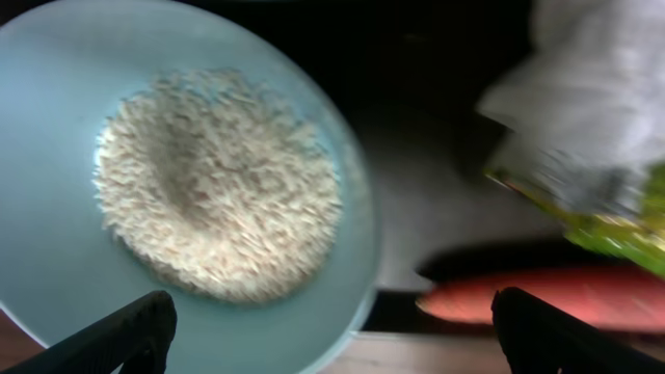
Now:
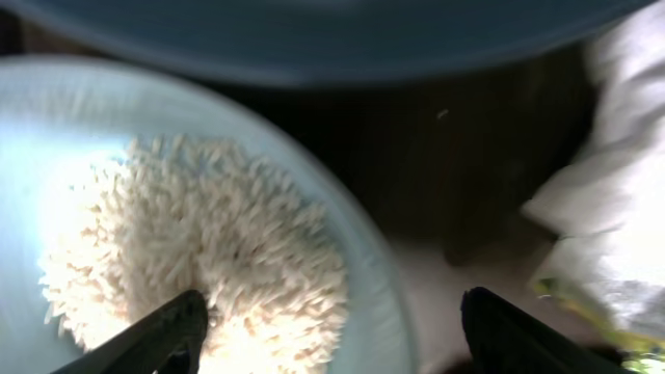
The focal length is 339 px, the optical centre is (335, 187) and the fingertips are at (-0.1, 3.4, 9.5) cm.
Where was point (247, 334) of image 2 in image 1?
[258, 229]
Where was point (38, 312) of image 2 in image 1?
[97, 221]
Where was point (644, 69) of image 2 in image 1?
out of view
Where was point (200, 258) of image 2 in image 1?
[217, 169]
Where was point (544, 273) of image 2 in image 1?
[495, 167]
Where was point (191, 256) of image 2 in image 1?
[210, 168]
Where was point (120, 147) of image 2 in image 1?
[145, 81]
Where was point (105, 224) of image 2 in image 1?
[140, 147]
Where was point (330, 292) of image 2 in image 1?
[325, 195]
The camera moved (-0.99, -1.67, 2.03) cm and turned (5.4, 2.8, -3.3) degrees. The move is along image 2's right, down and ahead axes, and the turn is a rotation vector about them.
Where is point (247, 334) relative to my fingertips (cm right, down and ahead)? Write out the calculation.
Match in image 1: (258, 229)
Lens distortion: small
Without the rotation = (258, 229) rotated by (-5.4, -2.8, 3.3) degrees = (236, 258)
Disparity in y = 258 − 334 = -76 px
Pixels from centre = 258 − 187 = 71 px
Depth = (focal length × move down − pixels from centre × move ahead) ÷ disparity = (339 × (-1.67) − 71 × 2.03) ÷ (-76) = (-566.13 − 144.13) ÷ (-76) = -710.26 ÷ (-76) = 9.3 cm
Right of the camera = (x − centre x) × depth ÷ focal length = (247 − 335) × 9.3 ÷ 339 = -2.4 cm
Down from the camera = (y − centre y) × depth ÷ focal length = (334 − 187) × 9.3 ÷ 339 = 4.0 cm
From the fingertips = (right, down, depth) − fingertips = (-2.4, 4.0, 9.3) − (-0.1, 3.4, 9.5) = (-2.3, 0.6, -0.2) cm
Between the fingers? maybe
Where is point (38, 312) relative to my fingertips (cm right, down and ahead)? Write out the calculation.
Match in image 1: (97, 221)
Lens distortion: small
Without the rotation = (97, 221) rotated by (-5.4, -2.8, 3.3) degrees = (66, 241)
Disparity in y = 241 − 312 = -71 px
Pixels from centre = 241 − 187 = 54 px
Depth = (focal length × move down − pixels from centre × move ahead) ÷ disparity = (339 × (-1.67) − 54 × 2.03) ÷ (-71) = (-566.13 − 109.62) ÷ (-71) = -675.75 ÷ (-71) = 9.5 cm
Right of the camera = (x − centre x) × depth ÷ focal length = (38 − 335) × 9.5 ÷ 339 = -8.3 cm
Down from the camera = (y − centre y) × depth ÷ focal length = (312 − 187) × 9.5 ÷ 339 = 3.5 cm
From the fingertips = (right, down, depth) − fingertips = (-8.3, 3.5, 9.5) − (-0.1, 3.4, 9.5) = (-8.2, 0.1, 0.0) cm
Between the fingers? no
